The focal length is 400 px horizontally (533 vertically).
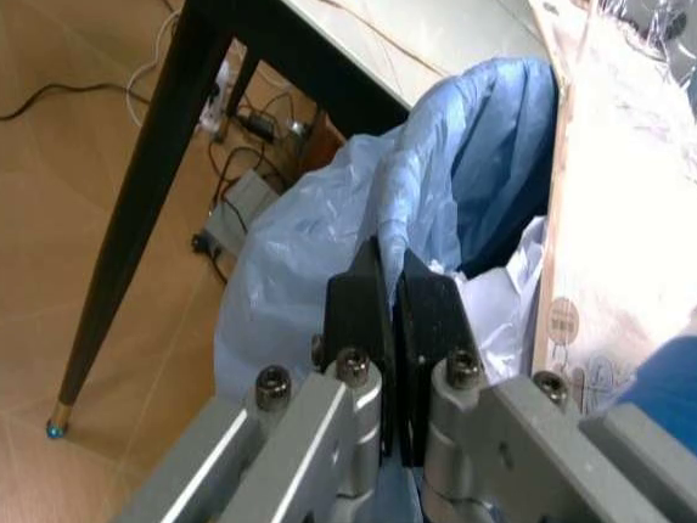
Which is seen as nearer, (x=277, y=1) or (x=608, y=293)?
(x=608, y=293)

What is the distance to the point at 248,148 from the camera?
4.230ft

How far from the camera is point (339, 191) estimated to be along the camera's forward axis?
15.9 cm

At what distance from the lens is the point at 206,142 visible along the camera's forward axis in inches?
47.63

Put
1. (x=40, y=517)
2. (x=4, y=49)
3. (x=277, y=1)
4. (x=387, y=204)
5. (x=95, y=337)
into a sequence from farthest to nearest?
(x=4, y=49), (x=40, y=517), (x=95, y=337), (x=277, y=1), (x=387, y=204)

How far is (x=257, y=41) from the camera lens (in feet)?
0.912

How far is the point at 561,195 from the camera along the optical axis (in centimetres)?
15.0

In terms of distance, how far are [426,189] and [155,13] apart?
1510 millimetres

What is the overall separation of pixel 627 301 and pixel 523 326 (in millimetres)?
46

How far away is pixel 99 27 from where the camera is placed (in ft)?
3.911

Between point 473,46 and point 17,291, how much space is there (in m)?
0.906

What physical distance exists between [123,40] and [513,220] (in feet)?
4.554

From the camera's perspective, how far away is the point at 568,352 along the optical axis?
0.144m

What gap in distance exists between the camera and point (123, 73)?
1.161 metres

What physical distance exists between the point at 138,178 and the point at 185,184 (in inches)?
28.51

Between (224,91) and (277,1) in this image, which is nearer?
(277,1)

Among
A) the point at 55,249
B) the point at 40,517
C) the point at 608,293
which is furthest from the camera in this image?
the point at 55,249

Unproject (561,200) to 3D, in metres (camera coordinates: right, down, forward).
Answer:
(0.082, -0.018, 0.150)

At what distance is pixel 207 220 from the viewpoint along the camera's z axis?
1.038 metres

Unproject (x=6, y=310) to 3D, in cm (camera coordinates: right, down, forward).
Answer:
(-66.5, 7.2, 76.7)

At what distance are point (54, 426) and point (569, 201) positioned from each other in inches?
33.85

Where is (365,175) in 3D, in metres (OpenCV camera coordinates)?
(0.007, -0.026, 0.160)

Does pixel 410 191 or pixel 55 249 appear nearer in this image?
pixel 410 191
